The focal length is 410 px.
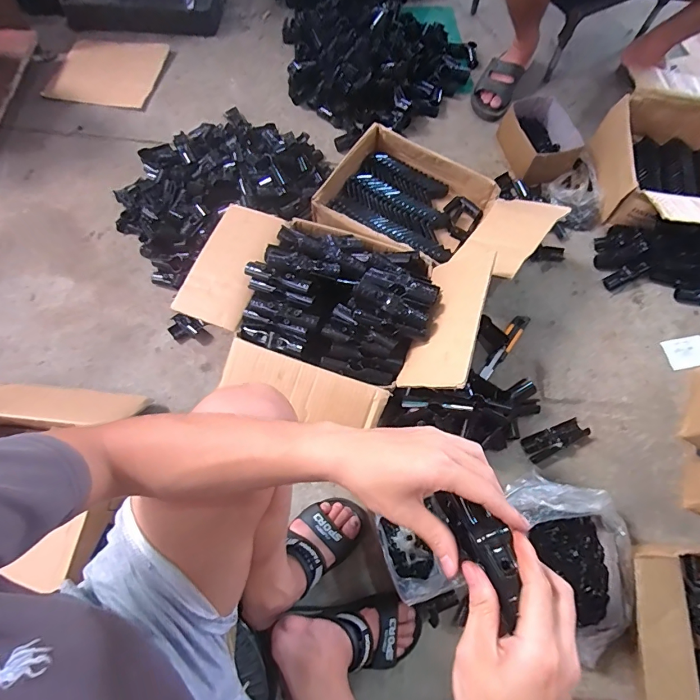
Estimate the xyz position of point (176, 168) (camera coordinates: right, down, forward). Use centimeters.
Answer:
(-40.9, -42.6, 96.1)

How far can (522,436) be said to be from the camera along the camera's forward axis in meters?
0.820

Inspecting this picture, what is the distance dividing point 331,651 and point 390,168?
97.3 cm

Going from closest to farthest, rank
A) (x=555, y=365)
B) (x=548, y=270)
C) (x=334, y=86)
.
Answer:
1. (x=555, y=365)
2. (x=548, y=270)
3. (x=334, y=86)

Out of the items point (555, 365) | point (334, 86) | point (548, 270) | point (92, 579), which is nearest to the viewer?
point (92, 579)

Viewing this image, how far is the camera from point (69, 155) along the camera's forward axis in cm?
105.8

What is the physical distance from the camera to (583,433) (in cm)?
81.5

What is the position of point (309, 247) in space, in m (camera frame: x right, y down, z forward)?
(-0.077, -0.193, 0.770)

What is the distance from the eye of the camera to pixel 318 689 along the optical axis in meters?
0.563

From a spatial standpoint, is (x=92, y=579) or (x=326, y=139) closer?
(x=92, y=579)

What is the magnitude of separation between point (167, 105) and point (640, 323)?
134.8 cm

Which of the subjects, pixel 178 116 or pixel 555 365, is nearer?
pixel 555 365

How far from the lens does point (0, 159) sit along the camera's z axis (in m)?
1.059

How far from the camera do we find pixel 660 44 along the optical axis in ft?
3.588

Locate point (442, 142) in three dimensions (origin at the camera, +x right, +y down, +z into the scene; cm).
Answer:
(25.8, -57.7, 113.6)

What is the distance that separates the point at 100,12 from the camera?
3.967 feet

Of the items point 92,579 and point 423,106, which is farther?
point 423,106

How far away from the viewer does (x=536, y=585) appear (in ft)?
0.977

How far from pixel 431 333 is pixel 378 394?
0.469ft

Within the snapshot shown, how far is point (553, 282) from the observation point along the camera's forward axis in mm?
970

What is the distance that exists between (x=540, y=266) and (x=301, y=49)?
3.030 ft

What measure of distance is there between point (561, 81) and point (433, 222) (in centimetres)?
77.1

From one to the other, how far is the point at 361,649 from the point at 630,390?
0.728 meters
